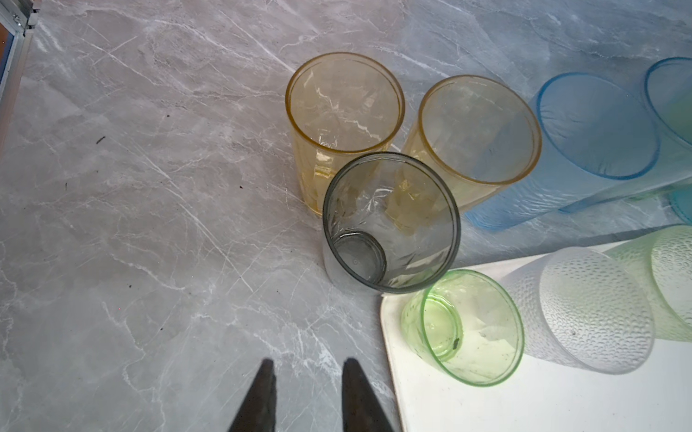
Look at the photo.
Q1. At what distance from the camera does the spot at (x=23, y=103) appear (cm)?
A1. 32.4 cm from the camera.

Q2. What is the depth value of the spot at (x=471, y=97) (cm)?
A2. The depth is 24.3 cm.

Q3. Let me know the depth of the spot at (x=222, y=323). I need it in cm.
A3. Depth: 28.6 cm.

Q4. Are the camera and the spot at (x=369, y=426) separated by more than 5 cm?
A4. Yes

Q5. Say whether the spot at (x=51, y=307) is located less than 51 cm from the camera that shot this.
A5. Yes

